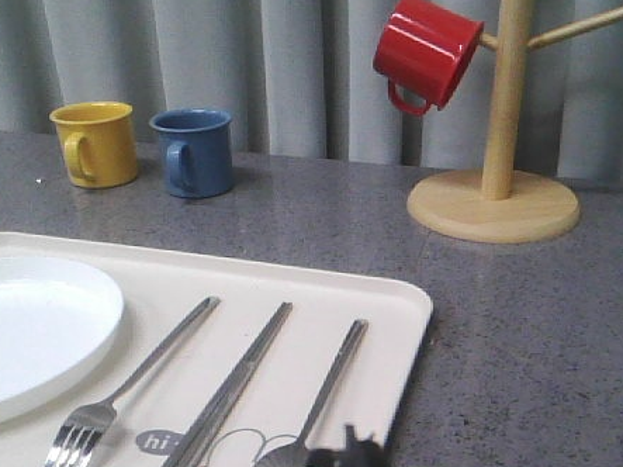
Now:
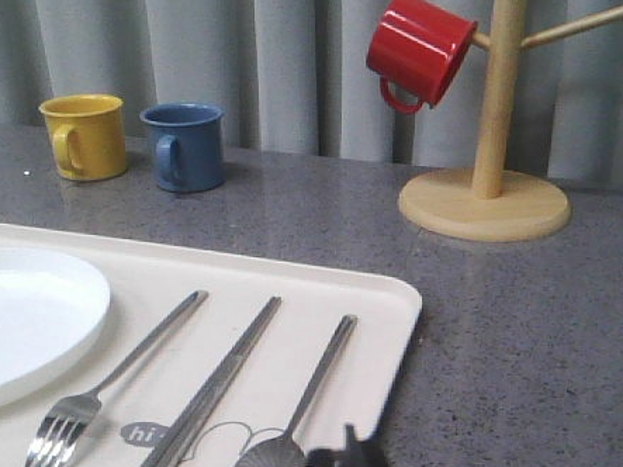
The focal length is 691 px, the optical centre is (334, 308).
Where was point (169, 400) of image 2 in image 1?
[183, 407]
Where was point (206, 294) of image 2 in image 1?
[217, 300]
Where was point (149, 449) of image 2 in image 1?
[164, 457]
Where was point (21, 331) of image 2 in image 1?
[37, 340]
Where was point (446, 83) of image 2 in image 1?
[454, 85]
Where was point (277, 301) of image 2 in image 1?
[288, 307]
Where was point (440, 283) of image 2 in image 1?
[451, 286]
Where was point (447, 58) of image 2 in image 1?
[455, 59]
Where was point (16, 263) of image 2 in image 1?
[30, 272]
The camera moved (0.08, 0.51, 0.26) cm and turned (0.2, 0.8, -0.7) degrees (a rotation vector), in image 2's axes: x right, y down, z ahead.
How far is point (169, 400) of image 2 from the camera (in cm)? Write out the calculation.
In image 1: (183, 407)
Lens distortion: small
Without the rotation = (183, 407) rotated by (-0.2, -0.8, 0.7) degrees = (172, 408)
Shift in y = 408 - 400 = 8 px, too small to triangulate
Estimated depth ~ 38.0 cm
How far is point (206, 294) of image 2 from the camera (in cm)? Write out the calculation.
In image 1: (217, 300)
Lens distortion: small
Without the rotation = (217, 300) rotated by (-0.2, -0.8, 0.7) degrees = (207, 301)
Shift in y = 301 - 294 = 7 px, too small to triangulate
Estimated depth ~ 47.2 cm
